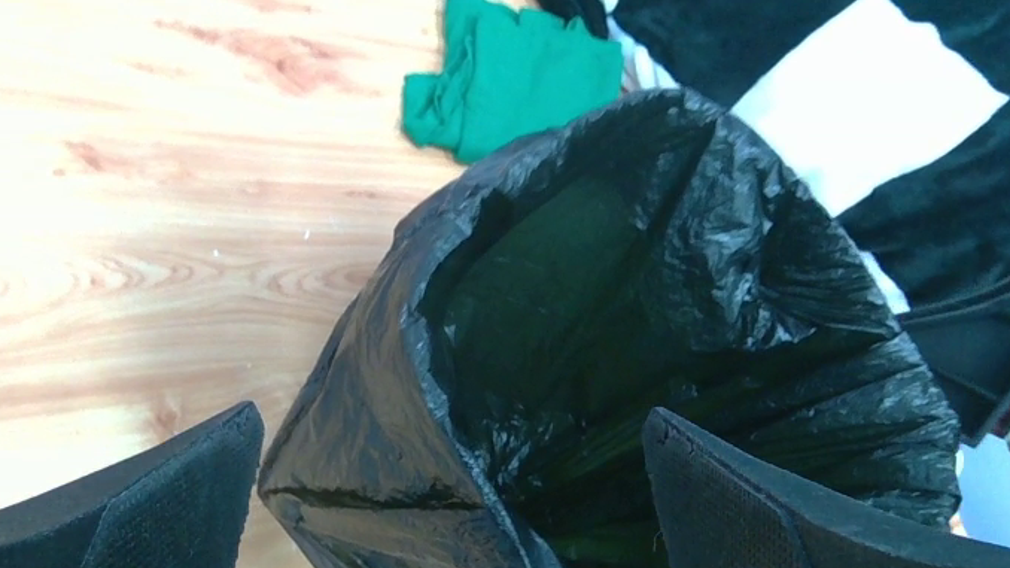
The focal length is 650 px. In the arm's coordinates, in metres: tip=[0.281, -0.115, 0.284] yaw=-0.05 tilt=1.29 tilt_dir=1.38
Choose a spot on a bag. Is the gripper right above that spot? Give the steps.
Bag: at (626, 276)
Spot straight below the gripper: (410, 431)
Error right in the picture ≈ 0.131 m
Error up in the picture ≈ 0.104 m
Picture right, in the arm's axes = (cos(yaw), sin(yaw)) = (cos(-0.05), sin(-0.05)) = (0.999, -0.050)
Picture up, in the arm's axes = (-sin(yaw), cos(yaw)) = (0.050, 0.999)
Move = error right × picture right + error up × picture up = 0.131 × (0.999, -0.050) + 0.104 × (0.050, 0.999) = (0.136, 0.097) m
Goal = tip + move = (0.281, -0.115) + (0.136, 0.097) = (0.417, -0.018) m
Length of the move = √(0.136² + 0.097²) = 0.167 m
Lined up (within 0.02 m)? 0.167 ≥ 0.02, so no
